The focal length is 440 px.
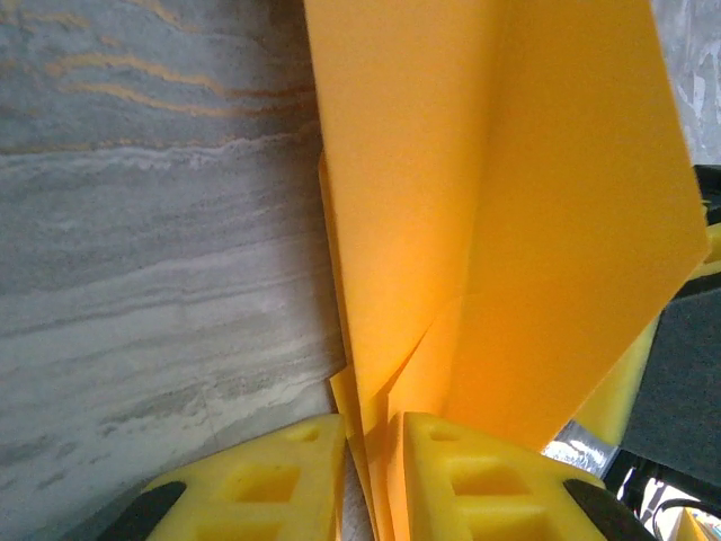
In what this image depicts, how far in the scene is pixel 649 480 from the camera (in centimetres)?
32.1

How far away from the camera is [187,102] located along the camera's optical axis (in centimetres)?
6.1

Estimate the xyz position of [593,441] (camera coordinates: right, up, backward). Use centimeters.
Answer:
(12.7, -9.5, -24.5)

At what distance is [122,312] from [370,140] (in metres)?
0.05

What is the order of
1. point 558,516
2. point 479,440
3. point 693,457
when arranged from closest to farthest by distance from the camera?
point 558,516 → point 479,440 → point 693,457

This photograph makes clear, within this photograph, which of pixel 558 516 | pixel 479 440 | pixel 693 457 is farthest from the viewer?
pixel 693 457

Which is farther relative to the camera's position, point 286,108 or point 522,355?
point 522,355

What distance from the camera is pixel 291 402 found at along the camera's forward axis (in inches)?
3.37

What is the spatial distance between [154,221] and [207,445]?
0.04 meters

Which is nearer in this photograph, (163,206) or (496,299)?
(163,206)

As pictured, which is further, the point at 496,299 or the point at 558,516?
the point at 496,299

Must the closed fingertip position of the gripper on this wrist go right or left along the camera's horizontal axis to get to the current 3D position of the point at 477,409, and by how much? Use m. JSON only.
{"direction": "right", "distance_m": 0.025}

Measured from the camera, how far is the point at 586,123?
0.280ft

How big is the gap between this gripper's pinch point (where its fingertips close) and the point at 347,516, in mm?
27

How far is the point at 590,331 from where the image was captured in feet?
0.30

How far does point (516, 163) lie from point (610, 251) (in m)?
0.03

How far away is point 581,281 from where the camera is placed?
3.59 inches

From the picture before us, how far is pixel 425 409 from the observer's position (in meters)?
0.10

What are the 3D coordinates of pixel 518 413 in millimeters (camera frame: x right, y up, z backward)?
(34, -32, -99)

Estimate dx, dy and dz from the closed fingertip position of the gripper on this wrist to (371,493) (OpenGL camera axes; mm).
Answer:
(0, -16, -8)

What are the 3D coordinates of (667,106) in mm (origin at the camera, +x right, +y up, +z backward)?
(53, 29, -77)

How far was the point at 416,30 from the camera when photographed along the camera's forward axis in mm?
81

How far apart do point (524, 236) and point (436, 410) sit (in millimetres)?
47

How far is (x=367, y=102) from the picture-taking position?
78 millimetres

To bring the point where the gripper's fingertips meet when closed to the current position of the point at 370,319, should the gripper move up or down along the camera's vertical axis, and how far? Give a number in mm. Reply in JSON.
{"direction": "up", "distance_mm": 25}

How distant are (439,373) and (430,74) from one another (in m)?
0.07

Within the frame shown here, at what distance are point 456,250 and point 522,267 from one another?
15 mm
